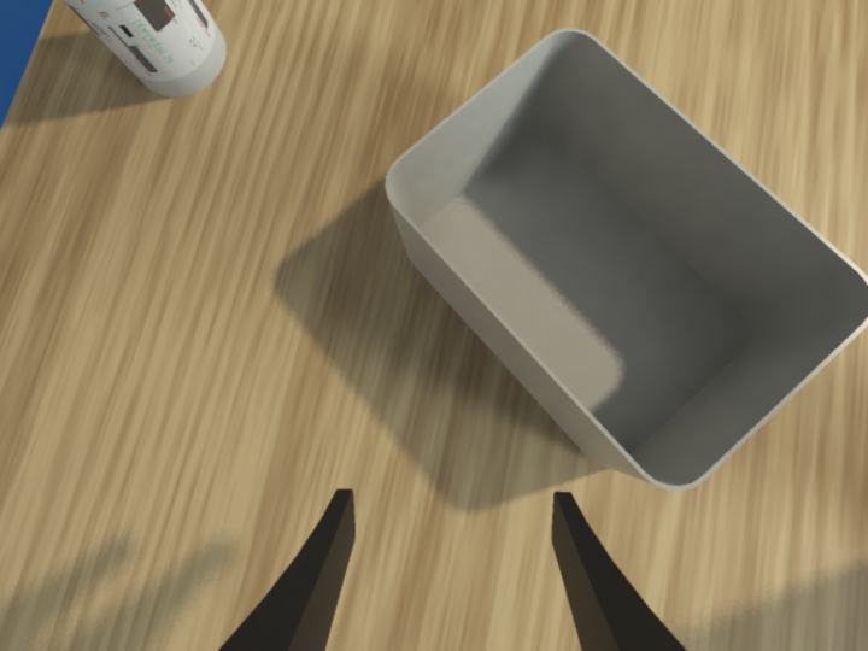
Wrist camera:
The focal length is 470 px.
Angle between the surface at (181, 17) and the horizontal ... 90 deg
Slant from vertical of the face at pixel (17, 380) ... 90 deg
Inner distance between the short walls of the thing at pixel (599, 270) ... 17.2 centimetres
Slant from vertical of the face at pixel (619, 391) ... 90 deg
